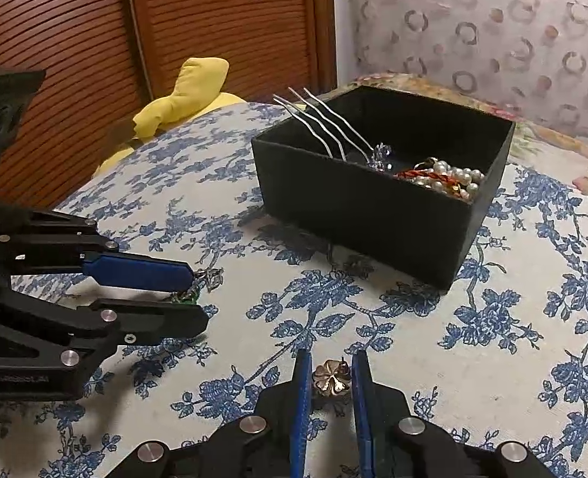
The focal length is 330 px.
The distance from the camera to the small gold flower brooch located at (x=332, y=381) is 12 cm.
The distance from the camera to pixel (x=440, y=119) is 22 cm.
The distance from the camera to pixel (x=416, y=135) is 24 cm.
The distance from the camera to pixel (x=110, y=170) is 35 cm.
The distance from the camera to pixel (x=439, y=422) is 11 cm.
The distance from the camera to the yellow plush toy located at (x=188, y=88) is 61 cm.
